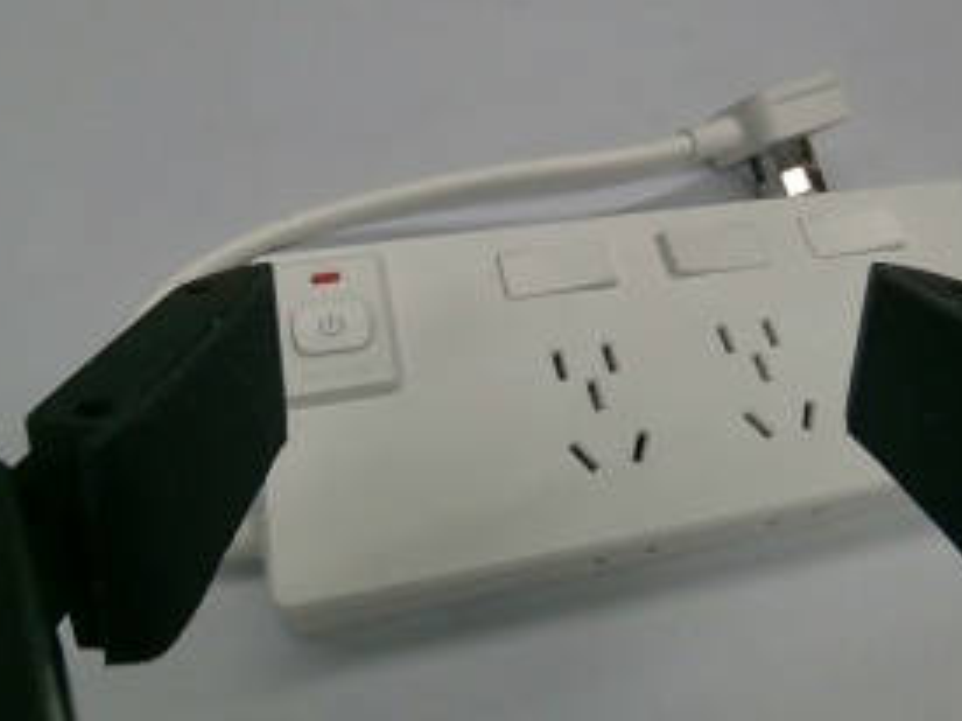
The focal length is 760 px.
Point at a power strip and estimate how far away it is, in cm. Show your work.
Position in the image: (564, 383)
Edge pixels: (630, 213), (670, 550)
Size in pixels = √((670 - 630)² + (550 - 213)²) = 339 px
Physical size ≈ 8.8 cm
Depth = focal length × physical size / size in pixels = 760 × 8.8 / 339 = 19.7 cm
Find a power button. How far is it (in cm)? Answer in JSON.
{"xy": [330, 323], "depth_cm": 17.9}
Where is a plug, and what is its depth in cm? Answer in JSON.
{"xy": [792, 110], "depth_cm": 22.3}
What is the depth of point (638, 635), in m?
0.18
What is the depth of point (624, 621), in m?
0.18
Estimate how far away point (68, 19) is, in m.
0.26
